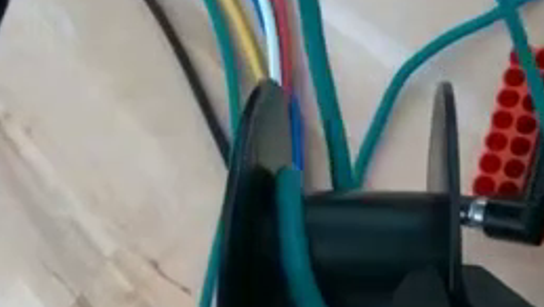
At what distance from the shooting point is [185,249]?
29.0cm

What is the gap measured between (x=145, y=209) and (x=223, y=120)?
0.051 m

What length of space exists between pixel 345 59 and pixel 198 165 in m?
0.077

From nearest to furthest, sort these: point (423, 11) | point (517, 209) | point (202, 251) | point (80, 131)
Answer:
point (517, 209) → point (423, 11) → point (202, 251) → point (80, 131)

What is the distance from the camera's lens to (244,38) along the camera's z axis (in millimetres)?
299

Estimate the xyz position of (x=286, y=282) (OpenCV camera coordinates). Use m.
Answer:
(0.003, 0.022, 0.119)

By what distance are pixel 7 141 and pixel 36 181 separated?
32mm

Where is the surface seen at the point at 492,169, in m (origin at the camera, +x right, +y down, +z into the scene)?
(0.075, 0.005, 0.224)

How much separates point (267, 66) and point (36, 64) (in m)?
0.134

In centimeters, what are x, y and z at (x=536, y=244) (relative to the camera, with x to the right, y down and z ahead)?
(8.2, 2.8, 19.9)

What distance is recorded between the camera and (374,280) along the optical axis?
114 millimetres

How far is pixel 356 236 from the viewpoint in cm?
11.6

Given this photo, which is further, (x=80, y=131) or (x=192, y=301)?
(x=80, y=131)

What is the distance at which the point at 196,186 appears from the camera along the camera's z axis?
0.969 feet

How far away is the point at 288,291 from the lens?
0.119 metres

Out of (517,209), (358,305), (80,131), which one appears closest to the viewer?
(358,305)

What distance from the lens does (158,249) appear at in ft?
0.972

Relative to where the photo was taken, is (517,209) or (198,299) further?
(198,299)

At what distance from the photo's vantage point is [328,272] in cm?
11.7

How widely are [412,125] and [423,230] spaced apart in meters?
0.145

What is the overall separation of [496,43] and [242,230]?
0.163 meters

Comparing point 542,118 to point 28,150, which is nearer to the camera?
point 542,118

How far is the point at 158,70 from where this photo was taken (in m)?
0.323
